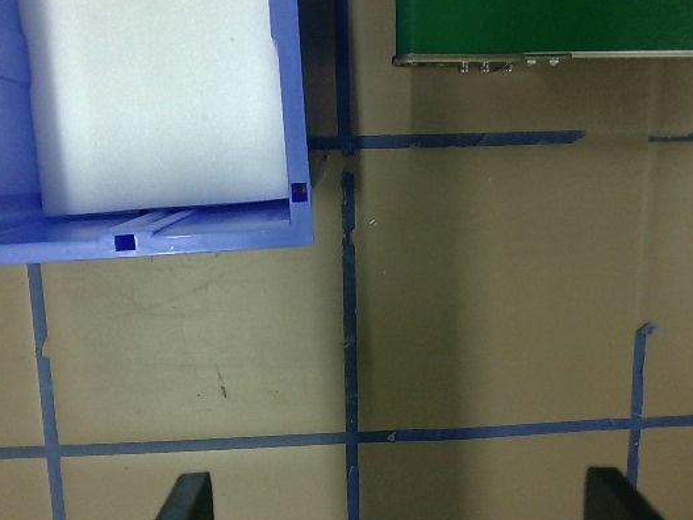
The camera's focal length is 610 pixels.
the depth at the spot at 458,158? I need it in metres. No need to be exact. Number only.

0.46

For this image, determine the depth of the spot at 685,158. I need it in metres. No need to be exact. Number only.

0.47

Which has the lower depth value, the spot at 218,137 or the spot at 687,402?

spot at 218,137

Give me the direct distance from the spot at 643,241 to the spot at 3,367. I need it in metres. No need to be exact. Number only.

0.52

